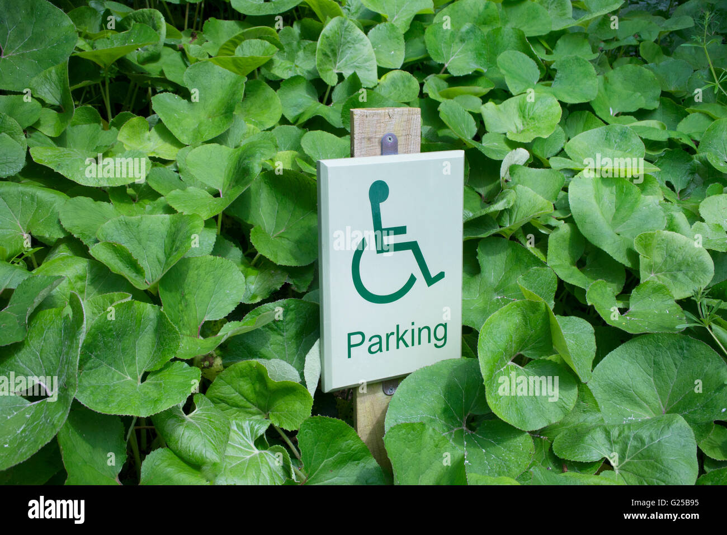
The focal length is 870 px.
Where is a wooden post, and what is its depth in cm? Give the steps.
Position in the image: (371, 145)
Edges: (373, 457), (388, 108)
Apparent span = √((388 − 373)² + (457 − 108)²) = 349 px
Real span ≈ 48.4 cm
Distance = focal length × real span ÷ apparent span = 870 × 48.4 ÷ 349 = 120.7 cm
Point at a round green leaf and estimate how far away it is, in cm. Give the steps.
Position in the image: (637, 449)
Edges: (554, 440), (695, 456)
Apparent span = √((695 − 554)² + (456 − 440)²) = 142 px
Real span ≈ 18.8 cm
Distance = focal length × real span ÷ apparent span = 870 × 18.8 ÷ 142 = 115.2 cm
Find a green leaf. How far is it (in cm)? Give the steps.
Position in the image: (451, 420)
Edges: (400, 384), (525, 467)
Apparent span = √((525 − 400)² + (467 − 384)²) = 150 px
Real span ≈ 20.1 cm
Distance = focal length × real span ÷ apparent span = 870 × 20.1 ÷ 150 = 116.6 cm
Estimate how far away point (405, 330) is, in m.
1.20
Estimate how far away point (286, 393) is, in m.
1.18
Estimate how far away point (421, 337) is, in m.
1.22
